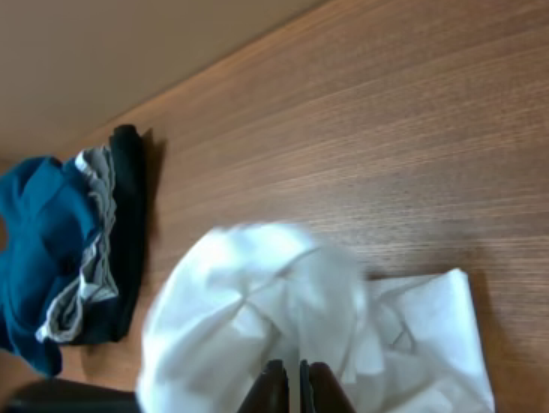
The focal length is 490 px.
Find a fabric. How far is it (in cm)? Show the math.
Position in the image: (107, 319)
Opposite edges: (98, 343), (140, 137)
Size in the image = sqrt((140 - 98)**2 + (343 - 137)**2) = 210 px
True size ~ 25.5 cm
Depth = focal length * true size / size in the image = 490 * 25.5 / 210 = 59.5 cm
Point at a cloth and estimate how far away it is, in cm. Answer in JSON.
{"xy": [90, 289], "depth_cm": 54.1}
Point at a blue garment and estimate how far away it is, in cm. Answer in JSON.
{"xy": [41, 191], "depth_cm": 58.1}
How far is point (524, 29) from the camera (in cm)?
30.5
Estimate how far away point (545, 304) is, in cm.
26.4
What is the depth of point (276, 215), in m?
0.430
